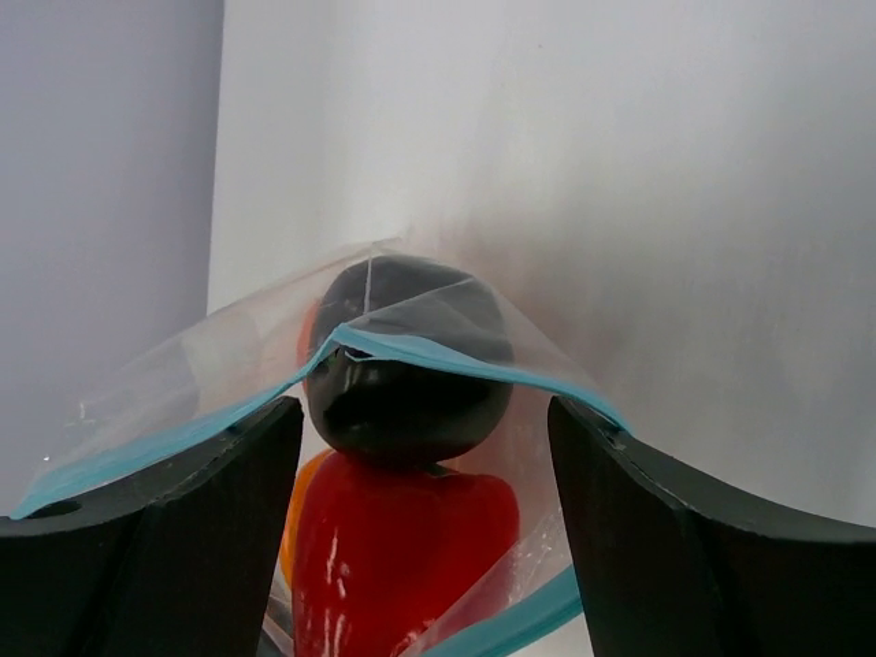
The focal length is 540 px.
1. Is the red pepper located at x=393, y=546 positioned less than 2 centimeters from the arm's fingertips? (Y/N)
N.
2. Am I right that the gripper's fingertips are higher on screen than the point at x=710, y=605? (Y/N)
Y.
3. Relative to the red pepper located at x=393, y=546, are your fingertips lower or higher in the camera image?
Higher.
